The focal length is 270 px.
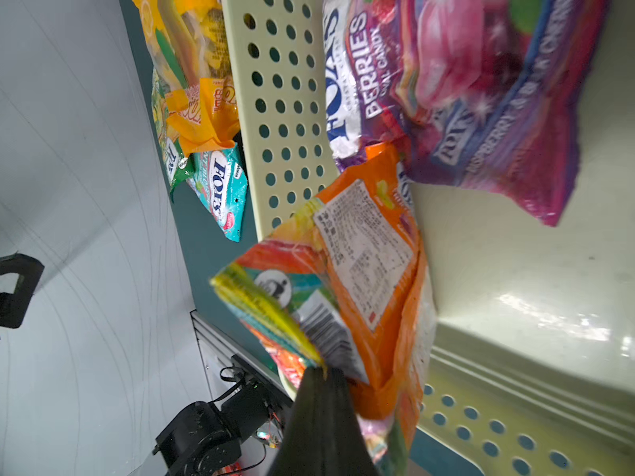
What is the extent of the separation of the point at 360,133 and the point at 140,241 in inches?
22.68

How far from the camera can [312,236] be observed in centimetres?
9.6

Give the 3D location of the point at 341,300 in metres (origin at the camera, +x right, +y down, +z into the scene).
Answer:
(0.008, 0.020, 0.091)

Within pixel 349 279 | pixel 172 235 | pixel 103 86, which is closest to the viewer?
pixel 349 279

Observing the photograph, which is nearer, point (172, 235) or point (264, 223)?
point (264, 223)

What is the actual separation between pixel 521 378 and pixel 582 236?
3.34 inches

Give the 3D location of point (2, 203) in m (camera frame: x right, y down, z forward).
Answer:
(-0.503, -0.052, 0.426)

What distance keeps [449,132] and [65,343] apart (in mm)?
700

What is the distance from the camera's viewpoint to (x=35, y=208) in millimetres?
453

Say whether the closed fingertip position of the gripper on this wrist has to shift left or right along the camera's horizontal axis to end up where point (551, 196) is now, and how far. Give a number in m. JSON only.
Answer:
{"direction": "right", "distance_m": 0.106}

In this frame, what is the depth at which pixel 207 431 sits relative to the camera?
358 mm

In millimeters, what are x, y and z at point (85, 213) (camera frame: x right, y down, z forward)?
(-437, -44, 500)

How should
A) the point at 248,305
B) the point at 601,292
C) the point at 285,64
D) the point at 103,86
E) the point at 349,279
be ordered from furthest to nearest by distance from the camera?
the point at 103,86
the point at 285,64
the point at 601,292
the point at 349,279
the point at 248,305

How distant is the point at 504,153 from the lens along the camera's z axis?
0.122 metres

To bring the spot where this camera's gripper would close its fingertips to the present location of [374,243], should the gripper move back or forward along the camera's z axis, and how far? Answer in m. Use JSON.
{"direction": "forward", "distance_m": 0.022}

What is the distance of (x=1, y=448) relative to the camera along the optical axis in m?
0.471

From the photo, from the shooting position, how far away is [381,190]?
138 mm

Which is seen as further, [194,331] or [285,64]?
[194,331]

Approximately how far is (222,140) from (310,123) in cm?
11.8

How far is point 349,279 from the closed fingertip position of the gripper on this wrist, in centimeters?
3.6

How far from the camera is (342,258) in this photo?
101 mm

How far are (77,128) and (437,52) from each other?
1.994ft

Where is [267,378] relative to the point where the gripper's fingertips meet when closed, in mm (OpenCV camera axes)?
(-80, 160, 335)

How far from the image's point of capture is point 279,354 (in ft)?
0.286

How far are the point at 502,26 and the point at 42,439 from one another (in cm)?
83.6

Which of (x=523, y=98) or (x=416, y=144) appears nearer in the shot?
(x=523, y=98)

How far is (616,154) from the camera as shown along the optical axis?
0.118 m
